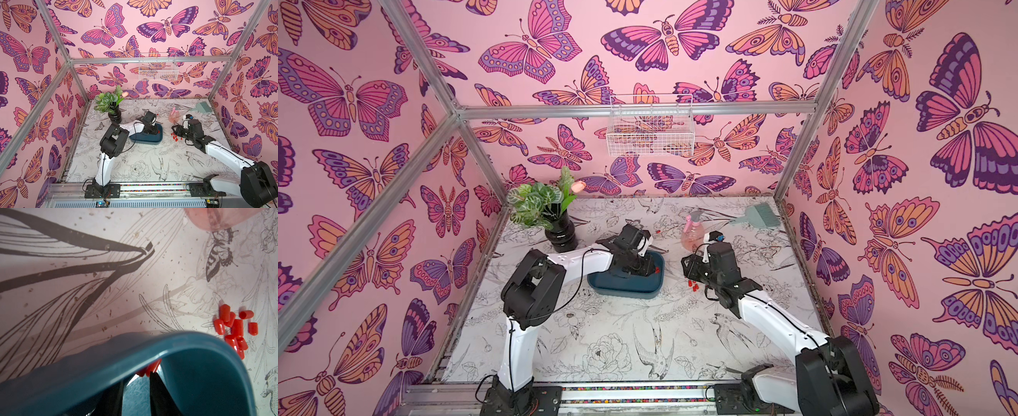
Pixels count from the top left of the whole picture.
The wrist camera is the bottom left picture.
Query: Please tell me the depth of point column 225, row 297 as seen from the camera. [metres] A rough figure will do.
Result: Estimated at 0.16 m.
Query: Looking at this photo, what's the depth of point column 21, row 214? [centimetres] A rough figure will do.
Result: Point column 21, row 214 sits about 7 cm away.
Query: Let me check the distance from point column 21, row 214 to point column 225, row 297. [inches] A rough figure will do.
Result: It comes to 8 in.
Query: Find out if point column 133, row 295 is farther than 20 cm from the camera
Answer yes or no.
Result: no
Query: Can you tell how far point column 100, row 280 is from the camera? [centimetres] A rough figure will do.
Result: Looks like 9 cm.
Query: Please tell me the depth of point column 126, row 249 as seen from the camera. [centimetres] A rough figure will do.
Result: I'd estimate 10 cm.
